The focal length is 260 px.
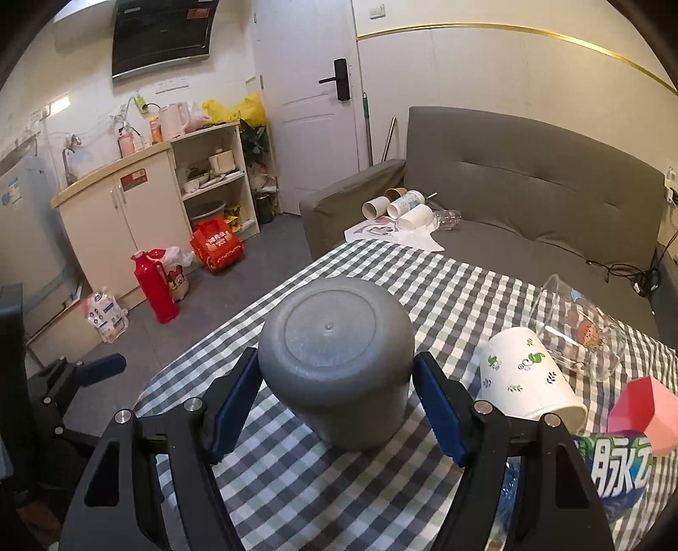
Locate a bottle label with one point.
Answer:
(615, 466)

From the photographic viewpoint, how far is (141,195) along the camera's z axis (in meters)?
1.041

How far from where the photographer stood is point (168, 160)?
1091mm

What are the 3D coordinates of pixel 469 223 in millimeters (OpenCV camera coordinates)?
(500, -236, 896)

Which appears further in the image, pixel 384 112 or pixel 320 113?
pixel 320 113

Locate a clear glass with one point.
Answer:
(581, 326)

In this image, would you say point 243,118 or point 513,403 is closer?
point 513,403

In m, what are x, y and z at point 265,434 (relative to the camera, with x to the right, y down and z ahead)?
(-0.054, 0.109, 0.163)

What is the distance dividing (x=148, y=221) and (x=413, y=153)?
1.388 metres

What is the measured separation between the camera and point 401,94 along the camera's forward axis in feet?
3.164

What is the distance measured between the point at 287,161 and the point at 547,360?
1911mm

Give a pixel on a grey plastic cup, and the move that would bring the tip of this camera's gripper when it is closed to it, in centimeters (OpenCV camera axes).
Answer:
[339,360], offset (-0.1, -1.0, -4.1)

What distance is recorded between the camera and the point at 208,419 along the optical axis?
0.065 meters

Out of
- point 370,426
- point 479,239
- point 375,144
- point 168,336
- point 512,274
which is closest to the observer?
point 370,426

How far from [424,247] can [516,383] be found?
697mm

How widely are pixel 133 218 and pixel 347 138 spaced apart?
126.4cm

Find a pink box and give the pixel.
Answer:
[648, 416]

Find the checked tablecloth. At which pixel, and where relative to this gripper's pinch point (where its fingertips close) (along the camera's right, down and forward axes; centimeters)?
[297,488], offset (-2.8, 9.4, 0.0)

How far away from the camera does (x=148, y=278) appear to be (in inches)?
37.01

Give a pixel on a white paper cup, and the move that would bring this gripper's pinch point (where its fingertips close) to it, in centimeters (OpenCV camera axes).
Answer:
(530, 382), offset (10.6, 1.8, -1.9)

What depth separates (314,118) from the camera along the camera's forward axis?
53.76 inches

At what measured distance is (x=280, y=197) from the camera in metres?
1.972

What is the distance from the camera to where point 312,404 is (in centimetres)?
8.7
